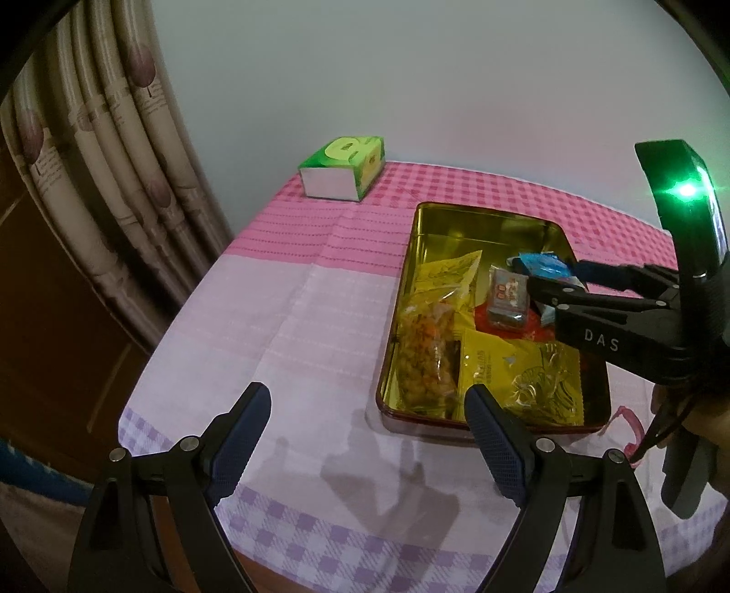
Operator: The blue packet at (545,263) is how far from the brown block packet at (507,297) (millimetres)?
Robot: 81mm.
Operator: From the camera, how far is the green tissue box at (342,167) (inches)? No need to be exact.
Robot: 14in.
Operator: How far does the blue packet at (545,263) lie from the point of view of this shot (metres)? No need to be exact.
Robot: 0.23m.
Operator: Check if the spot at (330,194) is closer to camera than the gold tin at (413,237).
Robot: No.
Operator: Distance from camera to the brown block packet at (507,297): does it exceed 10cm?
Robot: Yes.
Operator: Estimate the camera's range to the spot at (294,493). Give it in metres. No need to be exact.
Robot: 0.17m.
